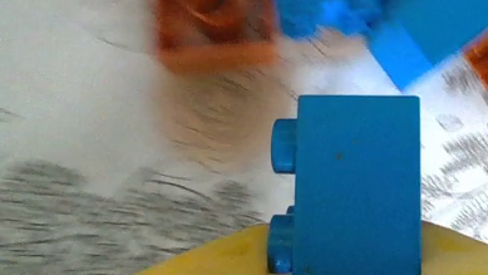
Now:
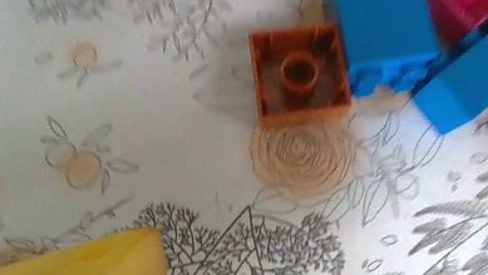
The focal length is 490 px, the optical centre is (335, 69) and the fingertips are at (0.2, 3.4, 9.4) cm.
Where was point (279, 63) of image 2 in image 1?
out of view
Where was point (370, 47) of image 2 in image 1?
out of view
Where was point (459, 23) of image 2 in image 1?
out of view
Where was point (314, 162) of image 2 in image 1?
[237, 118]
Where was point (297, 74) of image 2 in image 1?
[213, 2]
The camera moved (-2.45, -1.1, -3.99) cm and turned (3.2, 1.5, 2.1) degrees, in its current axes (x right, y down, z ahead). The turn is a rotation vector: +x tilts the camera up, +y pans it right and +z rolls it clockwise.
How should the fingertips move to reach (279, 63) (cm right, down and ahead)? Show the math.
Match in image 1: out of view, so can't triangulate
Depth ~ 18.3 cm
Right of the camera = (x - centre x) * depth / focal length = (279 - 335) * 18.3 / 490 = -2.1 cm
Down from the camera = (y - centre y) * depth / focal length = (63 - 69) * 18.3 / 490 = -0.2 cm
Offset = (right, down, depth) - fingertips = (-2.1, -0.2, 18.3) - (0.2, 3.4, 9.4) = (-2.3, -3.6, 8.9) cm
Between the fingers? no
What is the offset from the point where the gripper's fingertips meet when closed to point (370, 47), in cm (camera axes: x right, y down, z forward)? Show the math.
Match in image 1: out of view, so can't triangulate
Depth ~ 16.5 cm
Right of the camera = (x - centre x) * depth / focal length = (370 - 335) * 16.5 / 490 = 1.2 cm
Down from the camera = (y - centre y) * depth / focal length = (47 - 69) * 16.5 / 490 = -0.7 cm
Offset = (right, down, depth) - fingertips = (1.2, -0.7, 16.5) - (0.2, 3.4, 9.4) = (1.0, -4.1, 7.1) cm
Between the fingers? no
